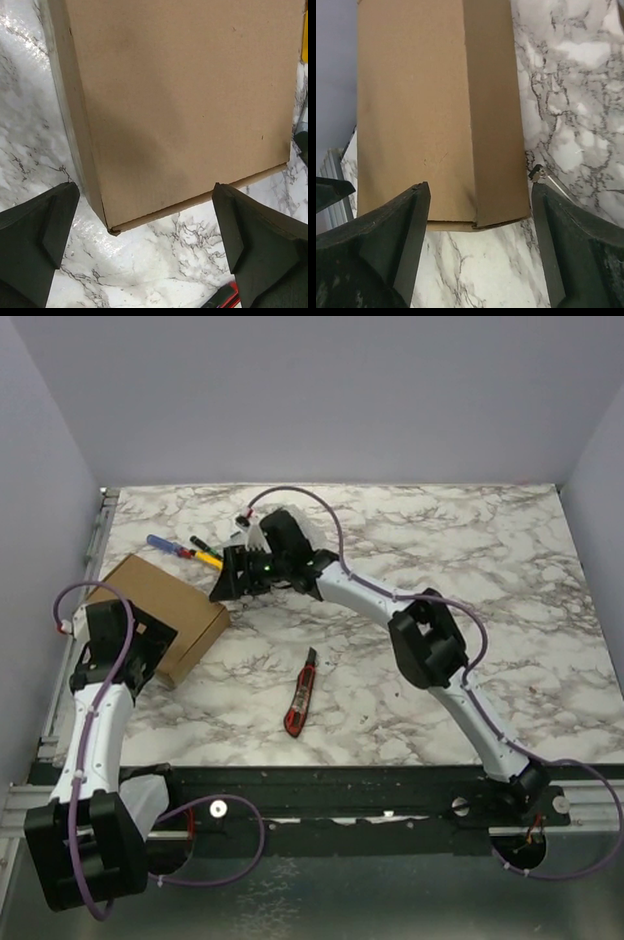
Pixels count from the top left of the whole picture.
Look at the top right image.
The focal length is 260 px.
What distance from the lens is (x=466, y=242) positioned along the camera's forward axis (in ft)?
0.825

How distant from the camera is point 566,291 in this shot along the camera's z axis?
0.080 m

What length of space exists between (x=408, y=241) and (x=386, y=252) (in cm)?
2.3

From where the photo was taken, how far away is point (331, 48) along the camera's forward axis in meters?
0.407

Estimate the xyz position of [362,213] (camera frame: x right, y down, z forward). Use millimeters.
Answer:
(-111, 61, 277)

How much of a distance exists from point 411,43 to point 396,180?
4.58 inches

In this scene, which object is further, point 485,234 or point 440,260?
point 440,260

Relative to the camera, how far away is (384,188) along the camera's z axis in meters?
0.242

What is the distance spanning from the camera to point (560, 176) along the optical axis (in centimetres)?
18.4

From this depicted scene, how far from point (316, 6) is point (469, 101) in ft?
1.055

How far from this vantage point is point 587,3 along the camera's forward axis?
0.175m

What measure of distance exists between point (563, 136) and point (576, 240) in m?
0.126

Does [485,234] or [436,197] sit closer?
[436,197]

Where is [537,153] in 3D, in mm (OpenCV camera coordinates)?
(53, -1, 199)

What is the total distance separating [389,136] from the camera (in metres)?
0.239

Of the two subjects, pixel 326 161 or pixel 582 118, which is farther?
pixel 326 161

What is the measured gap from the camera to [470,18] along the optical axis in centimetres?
18.1
